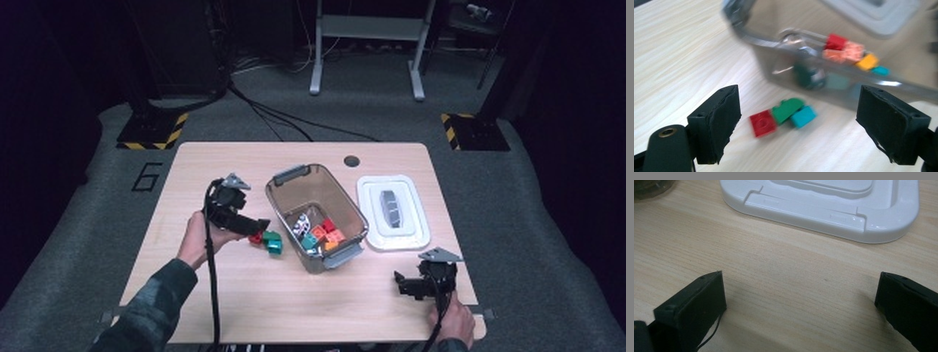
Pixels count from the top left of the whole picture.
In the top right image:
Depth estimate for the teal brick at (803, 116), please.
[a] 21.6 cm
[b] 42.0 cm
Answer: [a]
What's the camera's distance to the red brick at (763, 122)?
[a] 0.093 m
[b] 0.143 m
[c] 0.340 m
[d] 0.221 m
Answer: [d]
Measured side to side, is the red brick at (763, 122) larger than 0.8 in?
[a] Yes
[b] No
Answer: [a]
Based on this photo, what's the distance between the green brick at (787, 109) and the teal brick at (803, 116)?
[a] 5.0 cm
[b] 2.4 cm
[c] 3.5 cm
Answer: [b]
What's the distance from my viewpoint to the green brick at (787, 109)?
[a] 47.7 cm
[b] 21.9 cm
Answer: [b]
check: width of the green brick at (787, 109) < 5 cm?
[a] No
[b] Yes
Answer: [b]
